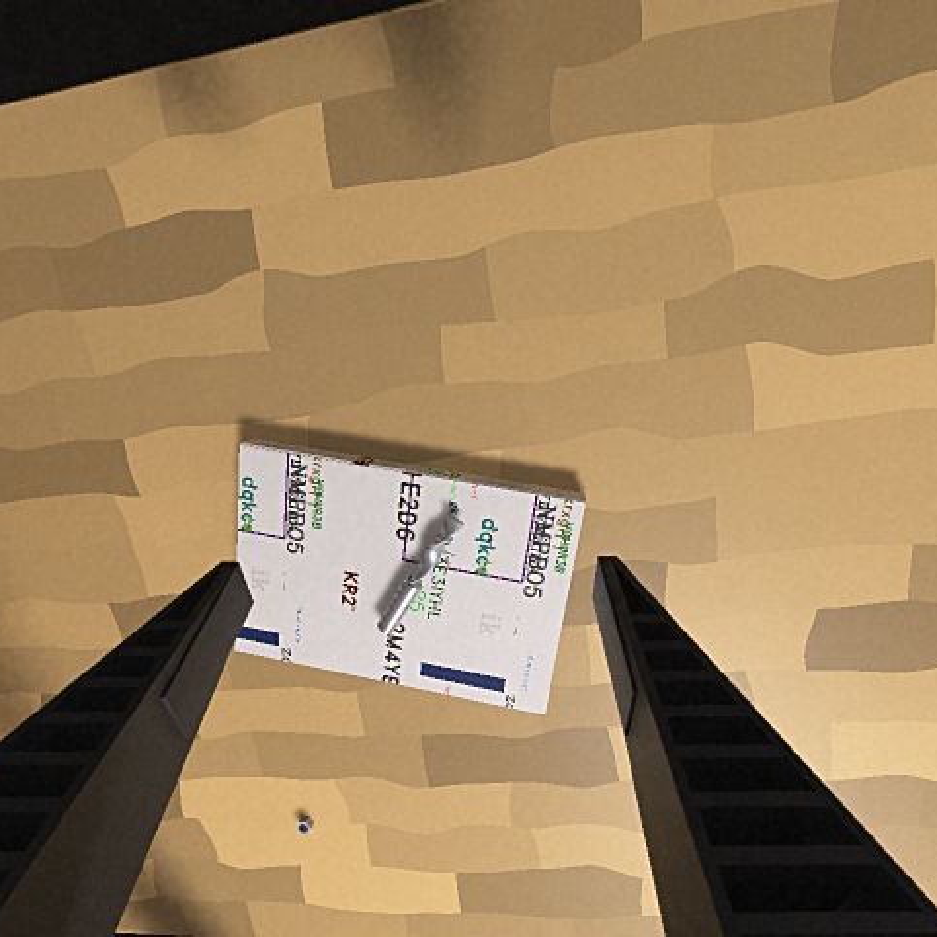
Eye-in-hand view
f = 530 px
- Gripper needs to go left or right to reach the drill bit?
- Left.
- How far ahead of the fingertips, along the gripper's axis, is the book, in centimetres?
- About 12.0 centimeters.
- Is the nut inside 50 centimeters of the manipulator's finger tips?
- Yep.
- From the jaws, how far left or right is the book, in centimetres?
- Left: 4.2 centimeters.
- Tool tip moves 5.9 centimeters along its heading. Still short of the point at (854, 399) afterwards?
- Yep.
